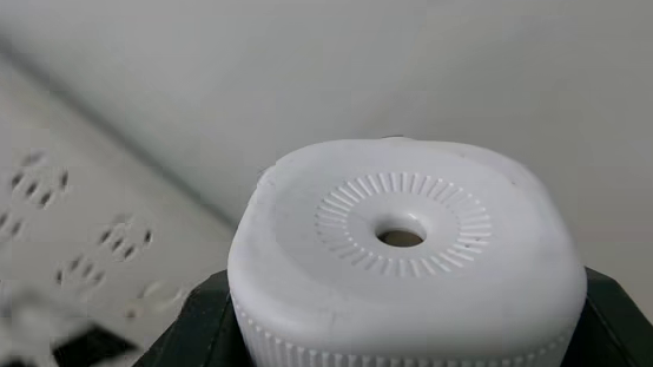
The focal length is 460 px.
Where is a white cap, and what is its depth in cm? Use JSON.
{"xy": [407, 361], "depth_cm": 6.0}
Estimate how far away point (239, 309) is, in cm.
6.7
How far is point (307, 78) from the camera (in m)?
0.195
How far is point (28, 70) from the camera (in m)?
0.178
